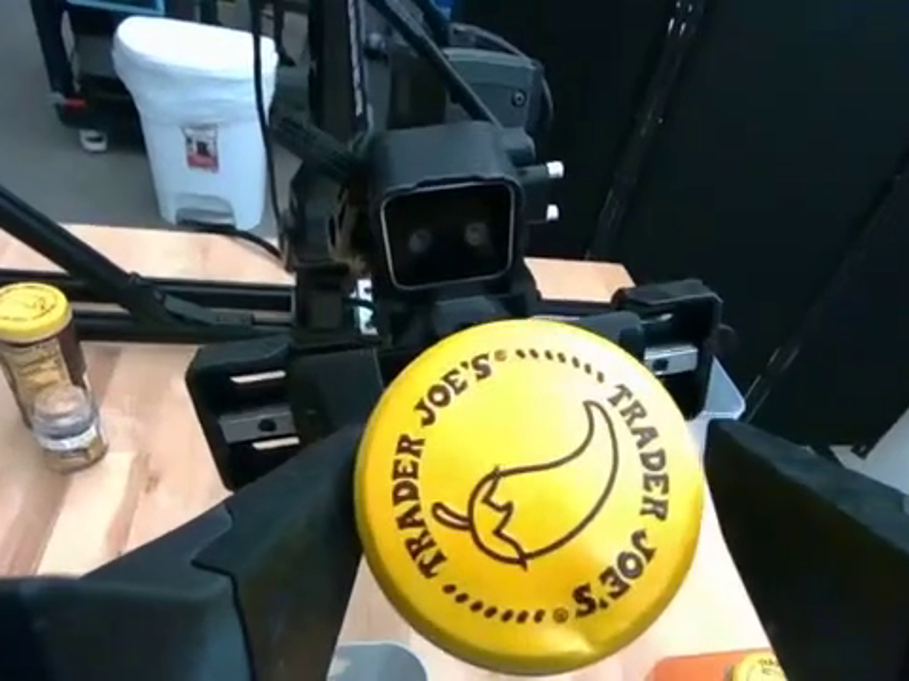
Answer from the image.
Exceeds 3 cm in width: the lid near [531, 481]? yes
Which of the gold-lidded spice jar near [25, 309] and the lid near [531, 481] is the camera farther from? The gold-lidded spice jar, by depth.
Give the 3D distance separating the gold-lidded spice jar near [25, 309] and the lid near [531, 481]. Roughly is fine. approx 0.45 m
